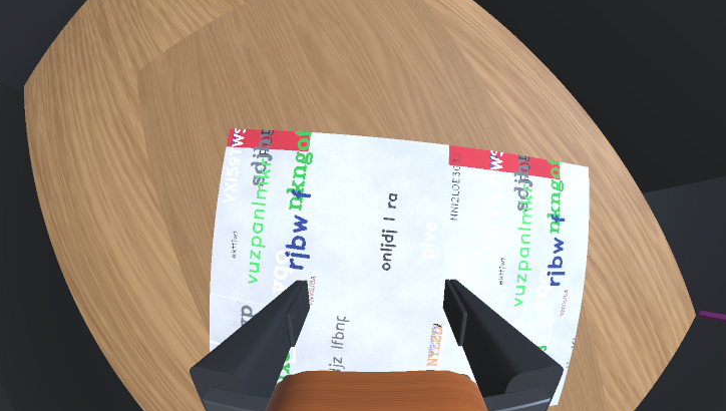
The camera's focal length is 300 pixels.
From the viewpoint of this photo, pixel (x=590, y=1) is 307 mm away.
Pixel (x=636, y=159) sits 442 mm from the camera.
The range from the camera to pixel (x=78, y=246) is 215 mm.
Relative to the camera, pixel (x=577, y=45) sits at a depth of 400 mm.
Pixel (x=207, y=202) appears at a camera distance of 212 mm.
